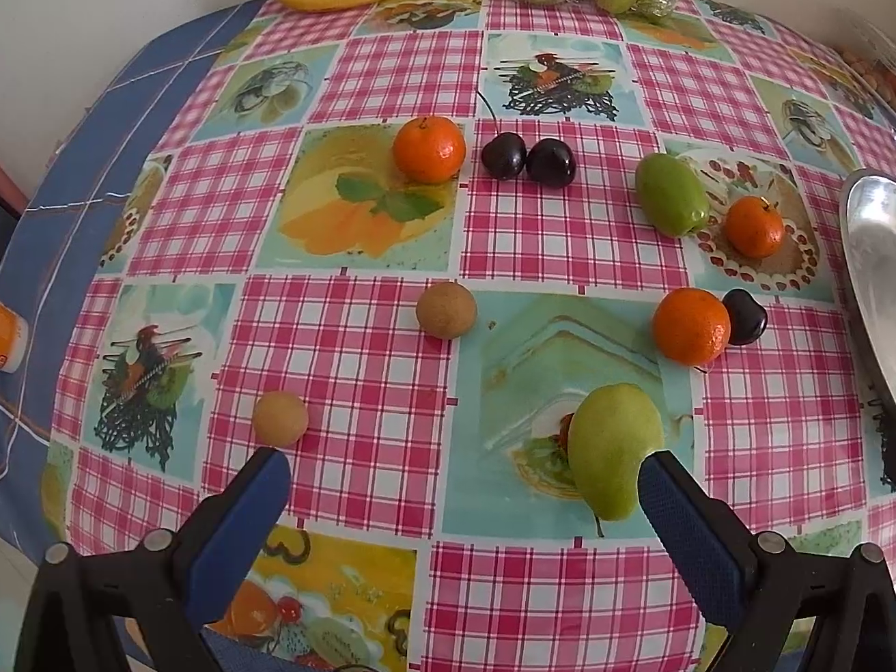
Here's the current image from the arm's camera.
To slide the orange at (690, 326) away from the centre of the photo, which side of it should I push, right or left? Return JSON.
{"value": "left"}
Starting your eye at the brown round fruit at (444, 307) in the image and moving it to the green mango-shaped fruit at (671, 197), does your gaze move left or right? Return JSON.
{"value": "right"}
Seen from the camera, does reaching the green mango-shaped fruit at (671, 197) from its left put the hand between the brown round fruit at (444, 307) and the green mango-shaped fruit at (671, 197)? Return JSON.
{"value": "yes"}
